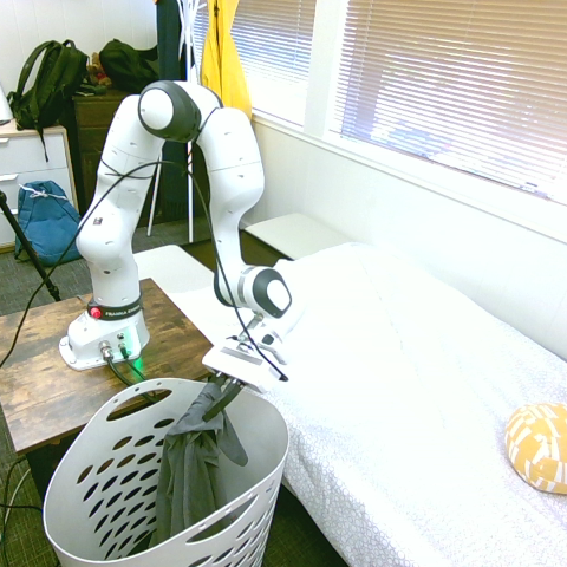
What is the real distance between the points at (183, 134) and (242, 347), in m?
0.441
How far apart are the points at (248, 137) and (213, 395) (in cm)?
52.3
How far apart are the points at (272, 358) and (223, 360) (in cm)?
13.0
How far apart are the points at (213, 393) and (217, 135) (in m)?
0.517
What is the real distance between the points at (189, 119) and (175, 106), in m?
0.033
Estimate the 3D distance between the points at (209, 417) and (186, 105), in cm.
59.4
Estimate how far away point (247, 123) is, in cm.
89.6
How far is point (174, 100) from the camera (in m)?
0.836
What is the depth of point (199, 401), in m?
0.952
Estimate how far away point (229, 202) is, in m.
0.914
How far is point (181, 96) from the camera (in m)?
0.839
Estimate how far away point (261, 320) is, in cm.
99.1
